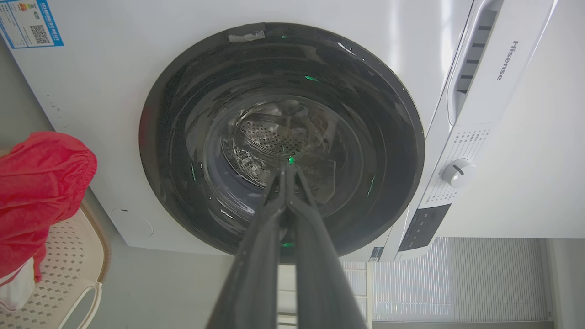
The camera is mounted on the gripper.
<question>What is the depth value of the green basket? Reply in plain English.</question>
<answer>I can't find the green basket in this picture.</answer>
